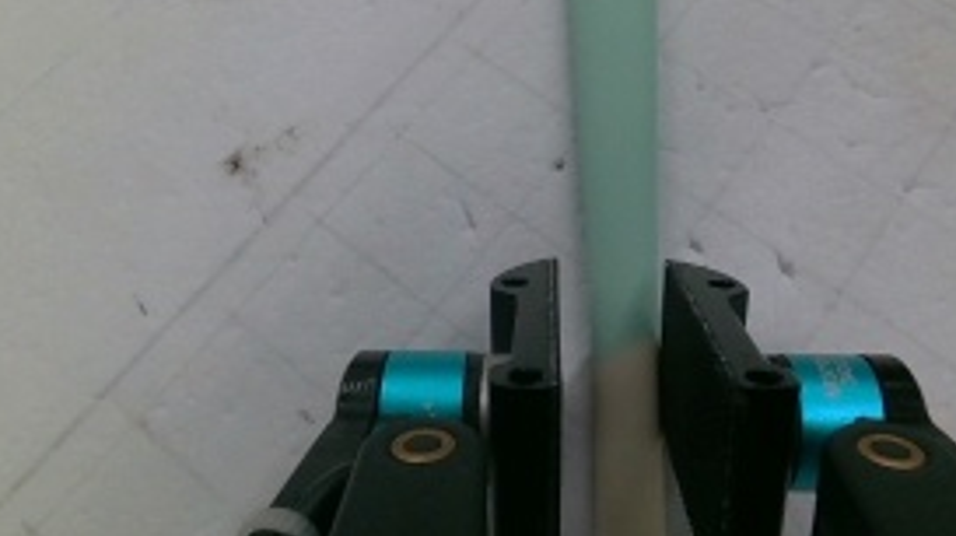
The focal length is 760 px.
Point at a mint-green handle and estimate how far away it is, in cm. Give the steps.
Position in the image: (628, 43)
Endpoints: (574, 114), (655, 112)
Span in pixels = √((655 − 574)² + (114 − 112)²) = 81 px
Real span ≈ 1.3 cm
Depth = focal length × real span ÷ span in pixels = 760 × 1.3 ÷ 81 = 12.2 cm
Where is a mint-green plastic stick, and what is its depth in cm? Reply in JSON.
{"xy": [607, 141], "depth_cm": 12.3}
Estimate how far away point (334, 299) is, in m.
0.117
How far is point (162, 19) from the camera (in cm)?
13.4
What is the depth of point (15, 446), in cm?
11.0
